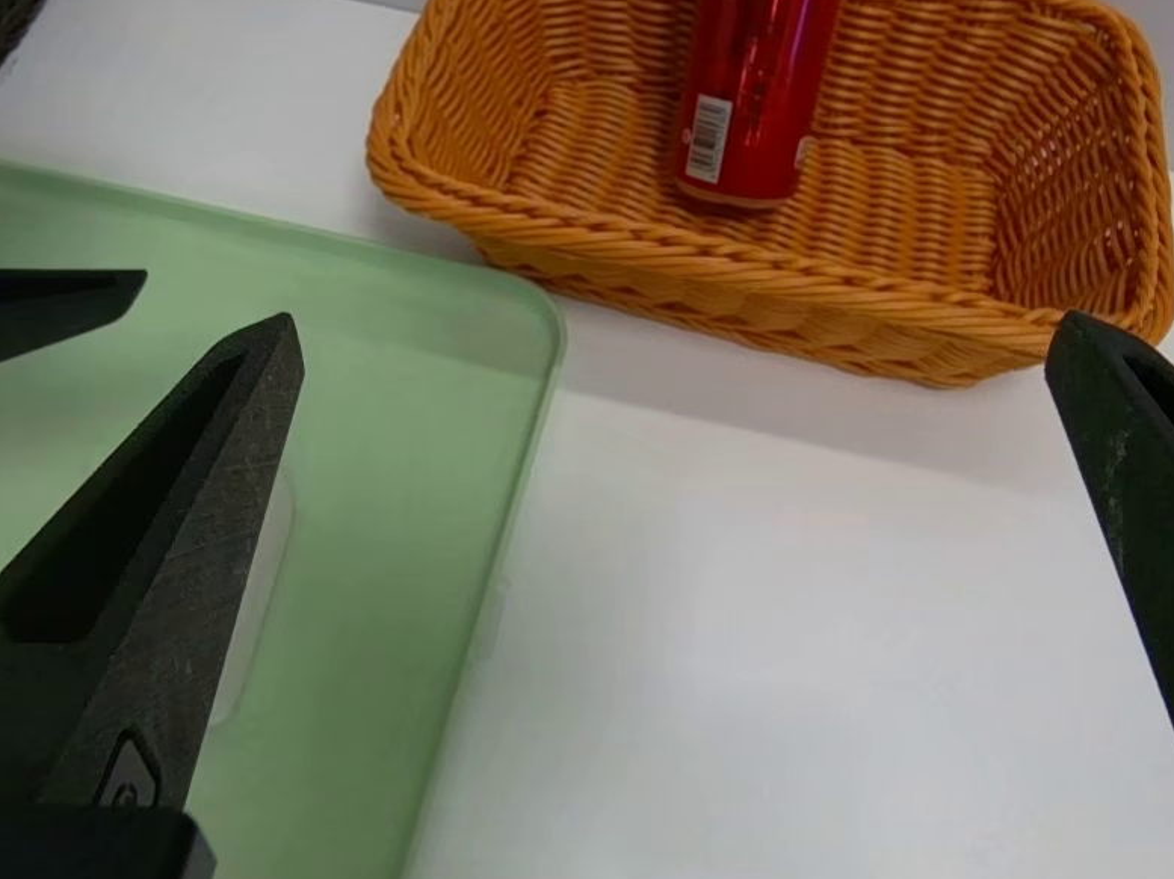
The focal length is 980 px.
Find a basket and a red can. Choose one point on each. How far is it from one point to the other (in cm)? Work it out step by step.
Basket: pixel (972, 224), depth ≈ 45.5 cm
Red can: pixel (730, 83), depth ≈ 40.1 cm
Difference in the image plane ≈ 13.0 cm
Depth difference = 45.5 − 40.1 = 5.4 cm
Straight-line distance = √(difference in the image plane² + depth difference²) = √(13.0² + 5.4²) = 14.1 cm
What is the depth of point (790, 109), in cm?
40.5
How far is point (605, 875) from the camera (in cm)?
31.4
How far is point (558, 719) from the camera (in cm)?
33.8
